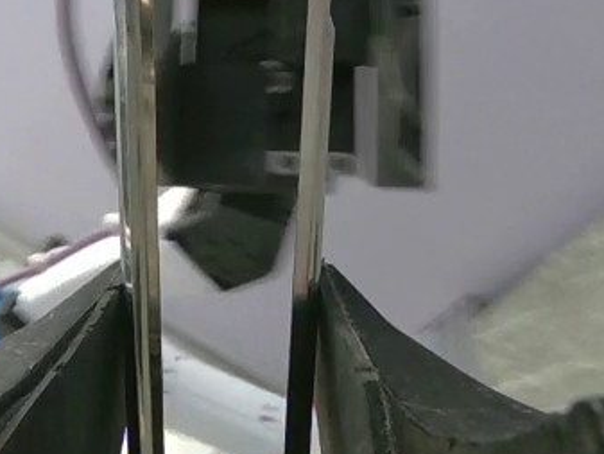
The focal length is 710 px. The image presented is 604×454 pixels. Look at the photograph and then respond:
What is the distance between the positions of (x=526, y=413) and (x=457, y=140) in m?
0.71

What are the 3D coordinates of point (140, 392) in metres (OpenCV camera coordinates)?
(-0.031, 0.031, 0.134)

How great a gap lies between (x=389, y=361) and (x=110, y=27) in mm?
687

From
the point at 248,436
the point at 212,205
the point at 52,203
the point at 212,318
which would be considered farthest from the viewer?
the point at 212,318

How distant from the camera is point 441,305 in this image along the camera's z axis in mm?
889

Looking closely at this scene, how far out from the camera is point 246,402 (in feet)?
1.96

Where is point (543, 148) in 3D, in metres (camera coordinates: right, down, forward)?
(0.250, -0.083, 0.749)

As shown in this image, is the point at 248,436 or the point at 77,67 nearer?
the point at 248,436

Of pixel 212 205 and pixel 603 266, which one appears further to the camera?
pixel 603 266

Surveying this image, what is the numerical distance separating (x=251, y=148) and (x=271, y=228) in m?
0.12

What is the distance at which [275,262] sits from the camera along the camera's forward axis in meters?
0.41

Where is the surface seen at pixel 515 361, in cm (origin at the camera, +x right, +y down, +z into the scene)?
(21.3, 13.4, 73.5)

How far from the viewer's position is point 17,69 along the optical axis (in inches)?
29.70

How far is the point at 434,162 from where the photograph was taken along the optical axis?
30.64 inches

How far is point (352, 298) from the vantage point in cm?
12.1

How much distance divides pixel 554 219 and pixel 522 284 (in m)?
0.08

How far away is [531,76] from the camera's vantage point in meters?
0.71

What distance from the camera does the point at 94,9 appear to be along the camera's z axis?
700 mm

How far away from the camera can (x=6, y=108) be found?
2.578 feet

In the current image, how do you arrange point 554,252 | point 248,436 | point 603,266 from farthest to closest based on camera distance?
point 554,252
point 603,266
point 248,436

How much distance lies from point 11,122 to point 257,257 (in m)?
0.52

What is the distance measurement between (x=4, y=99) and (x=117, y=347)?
744 mm
